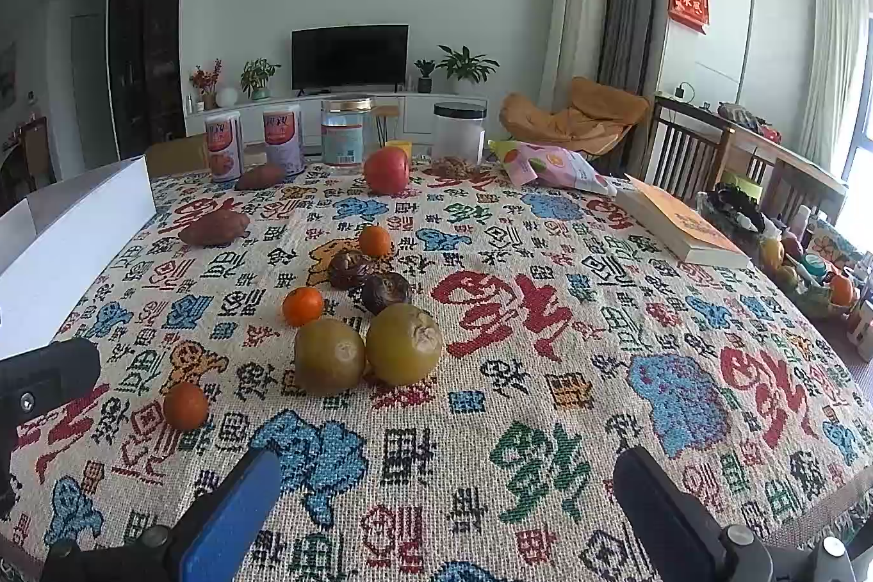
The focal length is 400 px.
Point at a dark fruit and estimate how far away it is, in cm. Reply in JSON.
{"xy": [383, 291], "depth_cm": 29.9}
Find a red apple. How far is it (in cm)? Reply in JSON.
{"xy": [387, 169], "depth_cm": 48.3}
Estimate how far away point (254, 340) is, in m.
0.282
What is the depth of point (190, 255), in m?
0.380
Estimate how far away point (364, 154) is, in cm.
57.5
